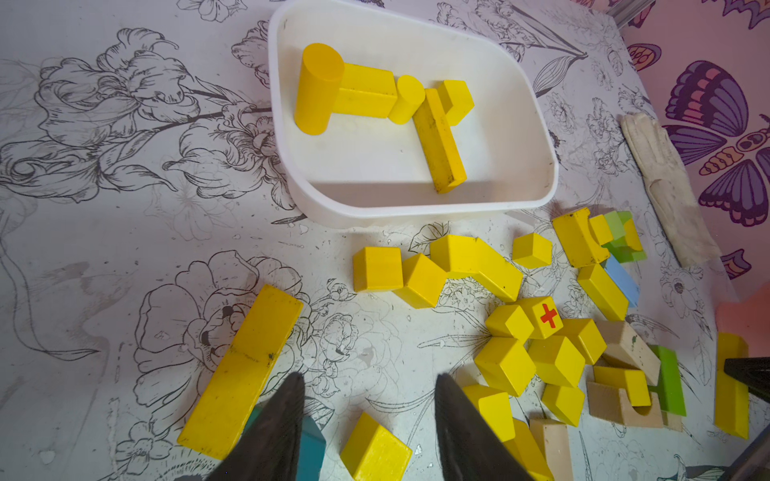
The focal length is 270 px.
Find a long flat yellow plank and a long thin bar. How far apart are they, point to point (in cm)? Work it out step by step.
Long flat yellow plank: at (242, 370), depth ≈ 16.4 cm
Long thin bar: at (439, 141), depth ≈ 25.6 cm
Gap in the image plane ≈ 21.5 cm
Depth gap = 25.6 - 16.4 = 9.2 cm
Straight-line distance = √(gap in the image plane² + depth gap²) = √(21.5² + 9.2²) = 23.4 cm
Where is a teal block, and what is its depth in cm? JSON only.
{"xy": [312, 447], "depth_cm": 14.8}
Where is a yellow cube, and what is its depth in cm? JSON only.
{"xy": [375, 452], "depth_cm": 16.5}
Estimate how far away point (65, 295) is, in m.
0.156
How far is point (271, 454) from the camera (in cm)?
6.5
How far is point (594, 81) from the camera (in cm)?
46.2
